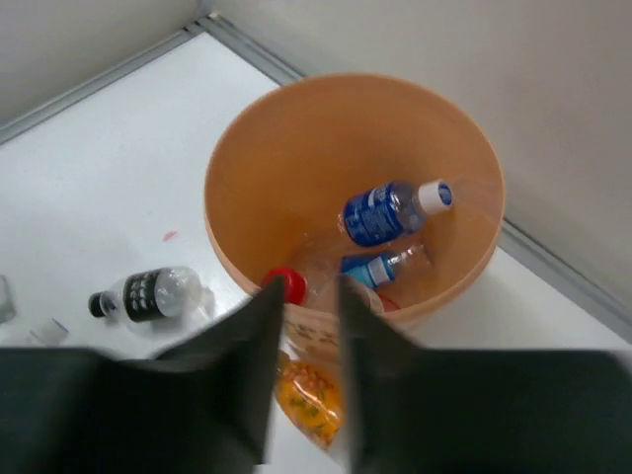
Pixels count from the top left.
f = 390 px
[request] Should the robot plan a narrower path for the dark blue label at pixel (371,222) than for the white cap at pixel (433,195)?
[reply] no
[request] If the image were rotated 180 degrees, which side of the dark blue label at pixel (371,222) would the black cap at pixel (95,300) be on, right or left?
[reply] right
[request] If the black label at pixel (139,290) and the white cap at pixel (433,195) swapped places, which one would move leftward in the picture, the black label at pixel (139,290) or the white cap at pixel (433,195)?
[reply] the white cap
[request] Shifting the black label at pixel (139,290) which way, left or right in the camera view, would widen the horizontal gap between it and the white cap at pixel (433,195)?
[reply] left
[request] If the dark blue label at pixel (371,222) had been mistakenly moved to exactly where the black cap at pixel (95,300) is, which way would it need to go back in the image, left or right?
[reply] right
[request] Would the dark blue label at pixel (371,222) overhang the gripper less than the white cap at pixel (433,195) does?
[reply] no
